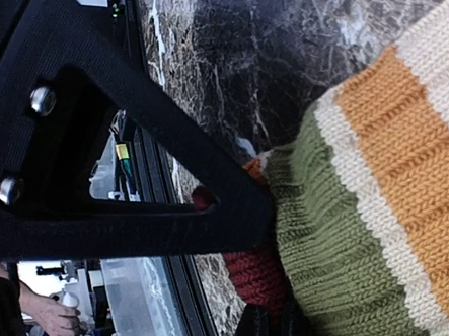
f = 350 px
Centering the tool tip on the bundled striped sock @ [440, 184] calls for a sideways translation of 0.028 m to the right.
